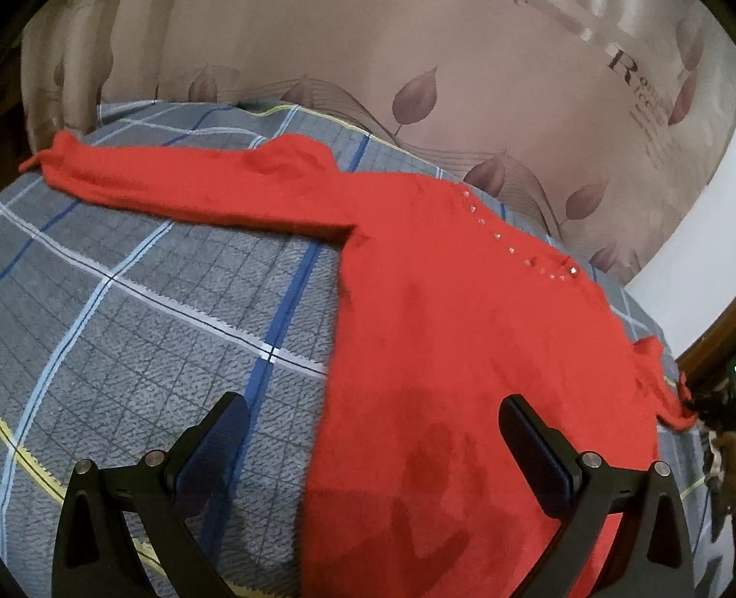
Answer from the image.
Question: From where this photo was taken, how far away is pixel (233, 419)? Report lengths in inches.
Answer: around 3.6 in

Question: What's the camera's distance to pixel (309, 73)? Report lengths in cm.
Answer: around 31.5 cm

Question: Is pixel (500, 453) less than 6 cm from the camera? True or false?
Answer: false

